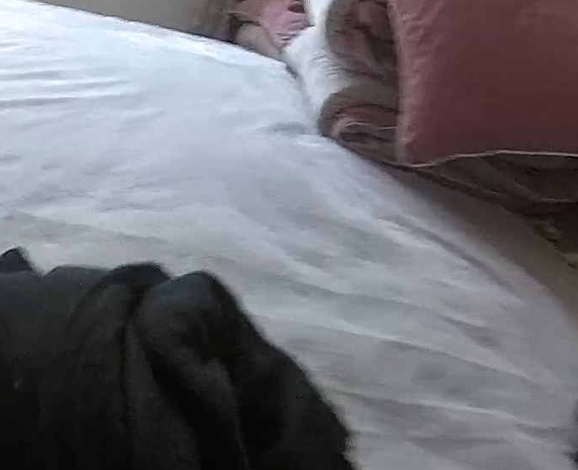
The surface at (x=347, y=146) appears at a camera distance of 901mm.
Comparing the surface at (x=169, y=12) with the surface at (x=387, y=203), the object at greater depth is the surface at (x=169, y=12).
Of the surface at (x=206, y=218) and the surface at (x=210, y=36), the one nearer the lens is the surface at (x=206, y=218).
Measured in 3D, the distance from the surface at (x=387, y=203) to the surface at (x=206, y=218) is 279mm.
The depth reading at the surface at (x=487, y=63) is 746mm.
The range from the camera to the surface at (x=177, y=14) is 2291mm.
